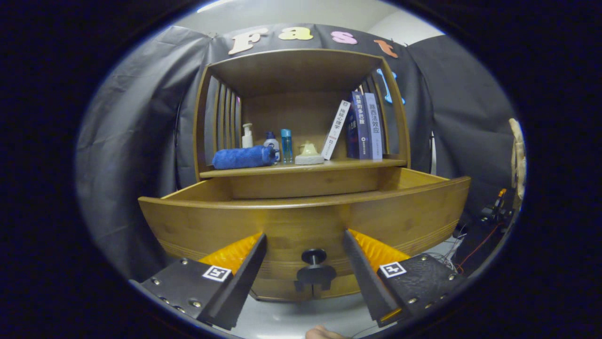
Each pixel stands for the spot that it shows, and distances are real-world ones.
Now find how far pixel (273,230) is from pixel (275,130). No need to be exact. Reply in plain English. Estimated: 23 inches.
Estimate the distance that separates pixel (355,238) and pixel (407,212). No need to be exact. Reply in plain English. Around 3 inches.
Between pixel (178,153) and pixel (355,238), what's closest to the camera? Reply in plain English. Pixel (355,238) sits closer.
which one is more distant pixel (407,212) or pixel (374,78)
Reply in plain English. It's pixel (374,78).
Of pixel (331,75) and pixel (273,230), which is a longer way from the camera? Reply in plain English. Pixel (331,75) lies farther out.
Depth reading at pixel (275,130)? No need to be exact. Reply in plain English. Depth: 26 inches.
